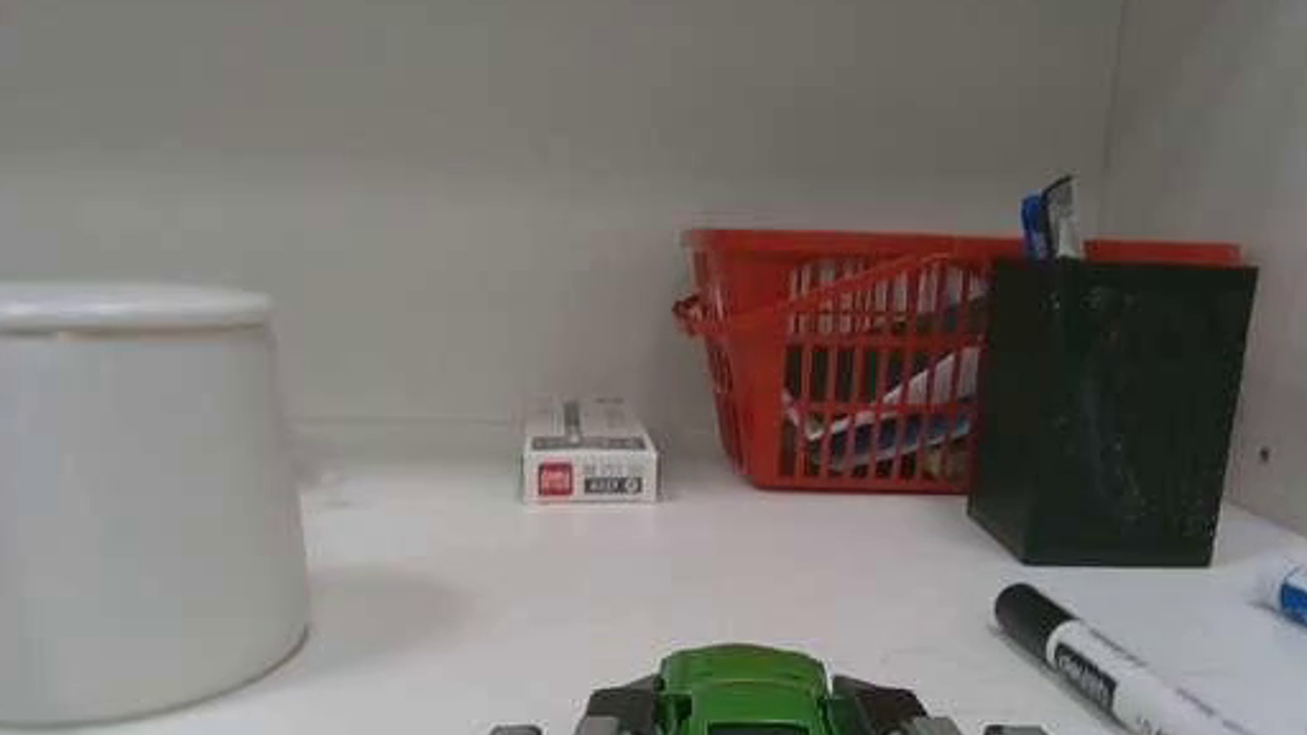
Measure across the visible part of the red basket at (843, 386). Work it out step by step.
True span ≈ 11.3 cm
Opposite edges: (840, 492), (849, 232)
Span in pixels = √((849 - 840)² + (492 - 232)²) = 260 px
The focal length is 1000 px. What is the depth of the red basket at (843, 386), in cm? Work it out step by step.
Distance from the camera = focal length × true span / span in pixels = 1000 × 11.3 / 260 = 43.5 cm
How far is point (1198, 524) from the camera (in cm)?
35.2
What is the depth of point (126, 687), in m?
0.227
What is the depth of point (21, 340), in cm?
20.1
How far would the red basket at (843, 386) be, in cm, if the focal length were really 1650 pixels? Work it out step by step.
Distance from the camera = focal length × true span / span in pixels = 1650 × 11.3 / 260 = 71.7 cm
